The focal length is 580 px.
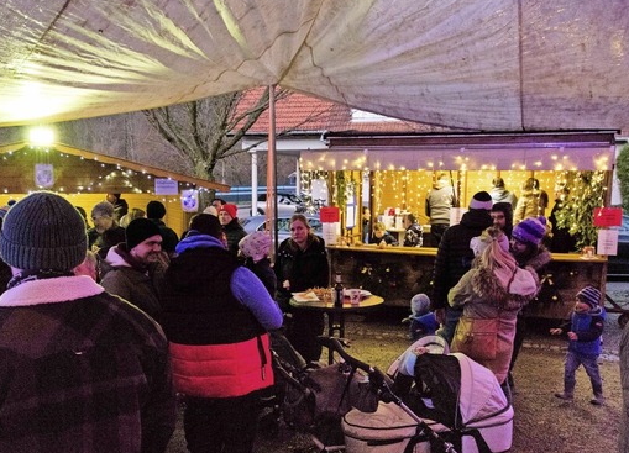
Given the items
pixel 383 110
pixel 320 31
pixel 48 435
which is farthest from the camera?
pixel 383 110

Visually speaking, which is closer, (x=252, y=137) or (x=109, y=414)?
(x=109, y=414)

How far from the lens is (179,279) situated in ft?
10.8

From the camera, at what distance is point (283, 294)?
665cm

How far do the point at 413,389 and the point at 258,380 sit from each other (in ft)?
3.35

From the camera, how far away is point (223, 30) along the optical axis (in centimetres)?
274

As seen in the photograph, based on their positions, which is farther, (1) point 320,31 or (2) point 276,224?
(2) point 276,224

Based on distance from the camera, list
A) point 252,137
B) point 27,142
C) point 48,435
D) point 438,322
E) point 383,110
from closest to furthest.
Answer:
1. point 48,435
2. point 383,110
3. point 438,322
4. point 27,142
5. point 252,137

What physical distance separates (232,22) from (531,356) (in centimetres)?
674

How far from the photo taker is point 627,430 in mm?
2568

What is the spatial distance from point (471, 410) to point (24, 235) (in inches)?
101

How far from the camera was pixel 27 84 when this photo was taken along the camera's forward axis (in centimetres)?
277

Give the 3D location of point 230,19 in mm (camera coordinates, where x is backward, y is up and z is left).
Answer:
(-2639, 944, 383)

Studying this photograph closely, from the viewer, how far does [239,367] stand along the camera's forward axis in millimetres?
3272

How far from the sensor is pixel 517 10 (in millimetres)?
2834

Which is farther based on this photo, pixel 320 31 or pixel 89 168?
pixel 89 168

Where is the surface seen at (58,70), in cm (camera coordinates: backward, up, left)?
(-268, 73, 120)

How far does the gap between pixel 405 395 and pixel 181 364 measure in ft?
4.59

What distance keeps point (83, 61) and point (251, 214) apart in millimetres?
17341

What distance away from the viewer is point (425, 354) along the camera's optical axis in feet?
11.4

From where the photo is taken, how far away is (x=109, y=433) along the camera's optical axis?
5.51 ft

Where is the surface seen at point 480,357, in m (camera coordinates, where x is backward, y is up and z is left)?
(-4.73, -1.05, -1.33)

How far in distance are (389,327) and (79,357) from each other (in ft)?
26.7
